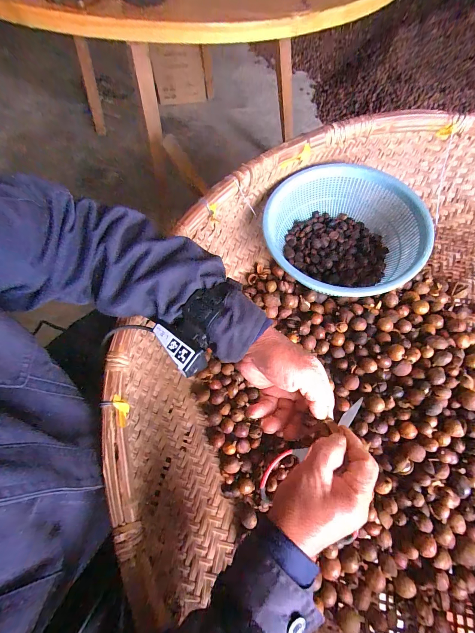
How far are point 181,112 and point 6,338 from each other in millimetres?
1999

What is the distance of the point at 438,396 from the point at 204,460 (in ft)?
1.196

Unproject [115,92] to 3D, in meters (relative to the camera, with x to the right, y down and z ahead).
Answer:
(-0.604, -1.119, 1.511)

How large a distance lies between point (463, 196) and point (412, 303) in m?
0.311

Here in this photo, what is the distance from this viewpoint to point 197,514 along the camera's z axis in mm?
371

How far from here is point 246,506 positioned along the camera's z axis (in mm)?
405

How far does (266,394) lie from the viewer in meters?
0.326

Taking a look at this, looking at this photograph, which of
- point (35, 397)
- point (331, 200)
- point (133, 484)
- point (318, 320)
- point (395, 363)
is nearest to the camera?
point (35, 397)

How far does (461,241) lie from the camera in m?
0.584

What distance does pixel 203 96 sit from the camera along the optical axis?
1.684 m

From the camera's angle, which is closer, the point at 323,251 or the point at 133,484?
the point at 133,484

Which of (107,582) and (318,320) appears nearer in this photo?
(107,582)

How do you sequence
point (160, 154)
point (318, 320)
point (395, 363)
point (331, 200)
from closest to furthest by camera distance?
point (395, 363), point (318, 320), point (331, 200), point (160, 154)

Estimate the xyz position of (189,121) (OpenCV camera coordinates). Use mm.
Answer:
(-288, -1206, 1828)

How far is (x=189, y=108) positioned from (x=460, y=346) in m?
1.973

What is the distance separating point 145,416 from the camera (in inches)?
15.08

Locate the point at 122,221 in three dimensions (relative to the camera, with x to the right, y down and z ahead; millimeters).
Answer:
(-123, -102, 319)

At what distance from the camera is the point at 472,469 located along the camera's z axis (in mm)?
357

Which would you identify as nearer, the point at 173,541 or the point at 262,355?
the point at 262,355

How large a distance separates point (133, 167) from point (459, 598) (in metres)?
1.968

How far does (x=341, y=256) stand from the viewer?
51.8cm

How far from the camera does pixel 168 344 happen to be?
31.0 cm

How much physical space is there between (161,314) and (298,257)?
300 mm
